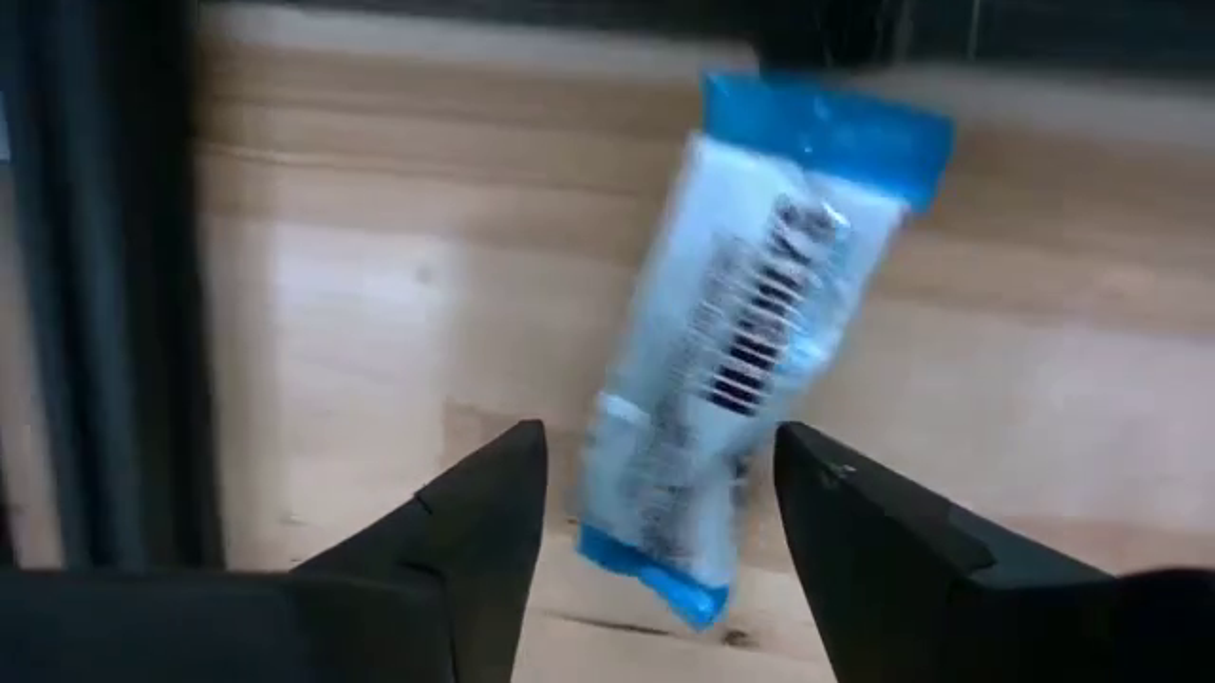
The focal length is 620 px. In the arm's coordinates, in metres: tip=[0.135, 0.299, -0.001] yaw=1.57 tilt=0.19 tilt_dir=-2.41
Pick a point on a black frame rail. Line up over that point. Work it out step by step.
Black frame rail: at (99, 54)
Spot straight below the gripper: (668, 453)
Offset right in the image: about -0.096 m
Offset up in the image: about 0.069 m
Image right, in the arm's axes = (cos(yaw), sin(yaw)) = (cos(1.57), sin(1.57)) = (0.001, 1.000)
Image up, in the arm's axes = (-sin(yaw), cos(yaw)) = (-1.000, 0.001)
Move = offset right * image right + offset up * image up = -0.096 * (0.001, 1.000) + 0.069 * (-1.000, 0.001) = (-0.069, -0.096) m
Goal = tip + move = (0.135, 0.299) + (-0.069, -0.096) = (0.066, 0.203) m
Length of the move = sqrt((-0.069)^2 + (-0.096)^2) = 0.118 m
Already lined up (within 0.02 m)? 0.118 >= 0.02, so no
